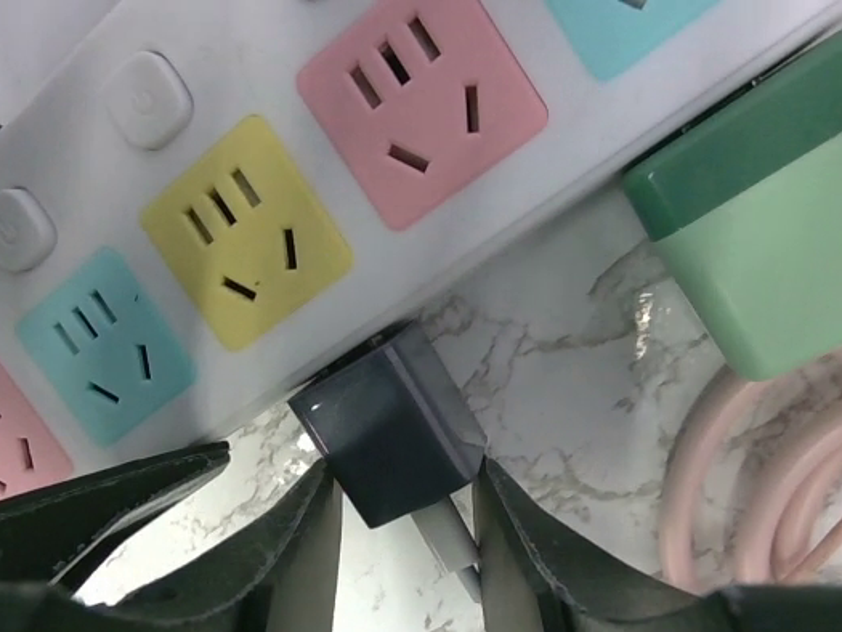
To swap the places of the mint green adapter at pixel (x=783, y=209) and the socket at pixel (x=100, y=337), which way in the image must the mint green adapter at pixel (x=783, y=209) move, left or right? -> left
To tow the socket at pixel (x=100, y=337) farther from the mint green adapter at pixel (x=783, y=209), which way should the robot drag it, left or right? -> left
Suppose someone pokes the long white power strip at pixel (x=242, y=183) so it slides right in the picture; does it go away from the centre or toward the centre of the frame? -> toward the centre
